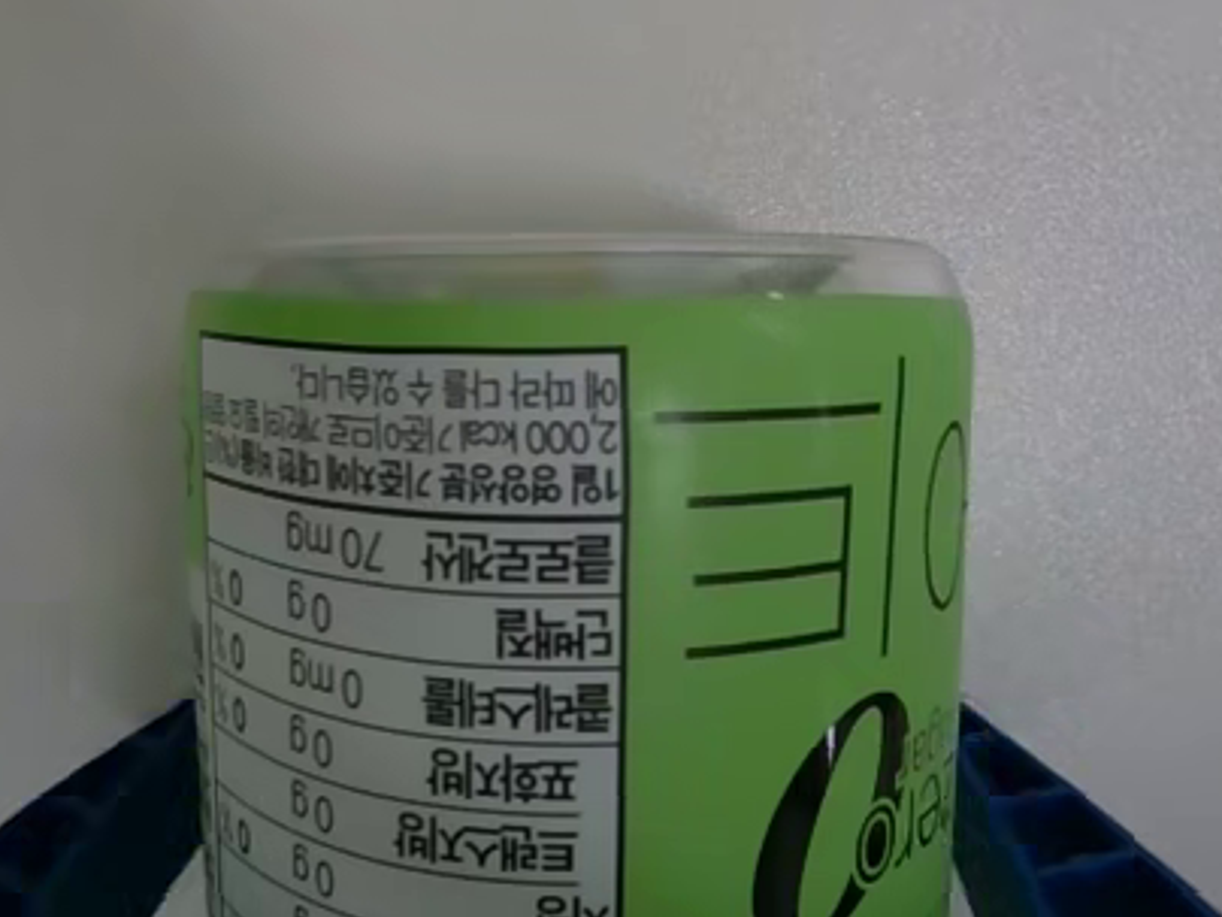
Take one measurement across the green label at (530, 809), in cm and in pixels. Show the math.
Physical span: about 5.7 cm
Edges: (204, 809), (954, 809)
Span in pixels = 954 - 204 = 750 px
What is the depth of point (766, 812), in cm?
7.6
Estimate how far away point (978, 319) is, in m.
0.131
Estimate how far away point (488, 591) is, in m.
0.072
